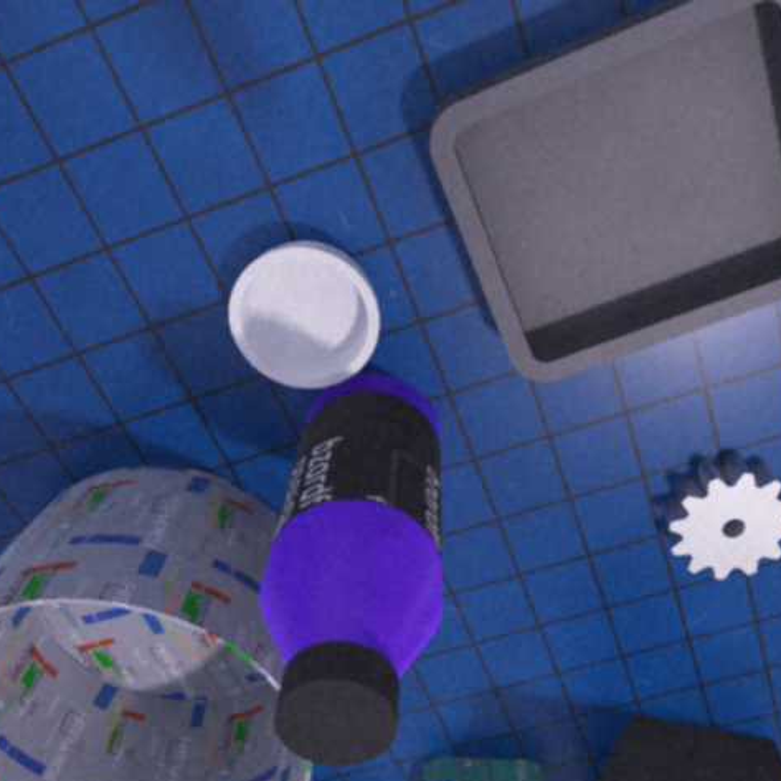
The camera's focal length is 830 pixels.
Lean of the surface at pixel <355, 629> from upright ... 25 deg
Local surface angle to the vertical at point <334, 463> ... 0 deg
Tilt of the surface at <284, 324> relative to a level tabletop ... 0 deg
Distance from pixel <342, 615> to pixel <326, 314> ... 5 in
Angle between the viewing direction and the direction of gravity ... 26 deg
